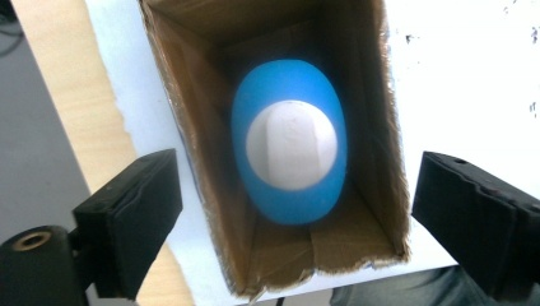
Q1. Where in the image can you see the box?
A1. x=191, y=158

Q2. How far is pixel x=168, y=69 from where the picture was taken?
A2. 12.5 centimeters

